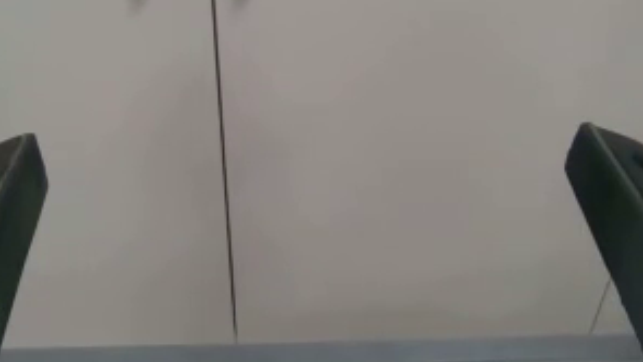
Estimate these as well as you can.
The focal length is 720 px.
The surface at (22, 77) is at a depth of 58.4 cm.
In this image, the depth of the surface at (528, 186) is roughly 70.2 cm.
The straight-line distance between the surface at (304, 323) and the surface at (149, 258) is 19.1 cm.
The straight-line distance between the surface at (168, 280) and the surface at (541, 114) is 39.8 cm.
